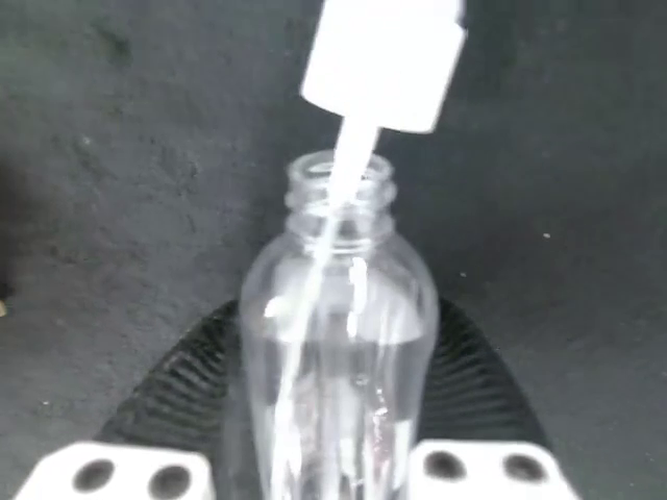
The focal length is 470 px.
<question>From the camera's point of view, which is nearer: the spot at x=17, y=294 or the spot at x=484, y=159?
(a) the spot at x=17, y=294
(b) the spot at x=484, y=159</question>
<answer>b</answer>
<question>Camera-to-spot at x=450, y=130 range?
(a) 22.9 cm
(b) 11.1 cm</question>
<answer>b</answer>
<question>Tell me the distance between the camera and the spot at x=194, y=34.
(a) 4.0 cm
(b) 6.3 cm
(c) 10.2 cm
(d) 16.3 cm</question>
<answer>c</answer>
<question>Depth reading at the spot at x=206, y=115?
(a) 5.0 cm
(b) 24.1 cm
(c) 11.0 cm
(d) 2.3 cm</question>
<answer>c</answer>
